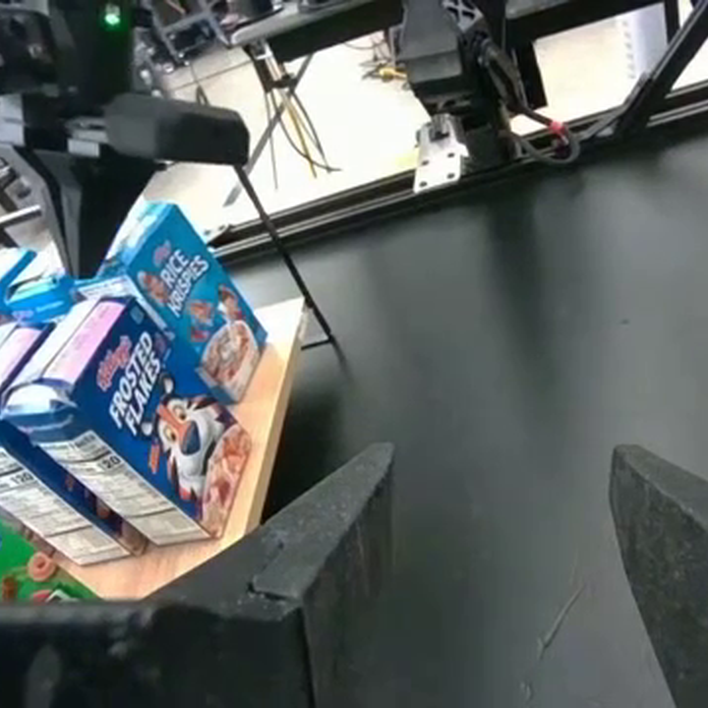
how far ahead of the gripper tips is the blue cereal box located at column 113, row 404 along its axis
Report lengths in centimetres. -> roughly 16.7 cm
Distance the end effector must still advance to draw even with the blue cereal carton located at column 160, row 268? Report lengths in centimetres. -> roughly 27.6 cm
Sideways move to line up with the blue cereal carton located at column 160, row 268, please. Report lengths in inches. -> left by 7.2 in
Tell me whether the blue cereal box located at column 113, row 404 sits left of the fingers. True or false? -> true
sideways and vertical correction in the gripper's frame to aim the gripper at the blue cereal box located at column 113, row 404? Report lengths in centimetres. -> left by 16.3 cm / down by 6.2 cm
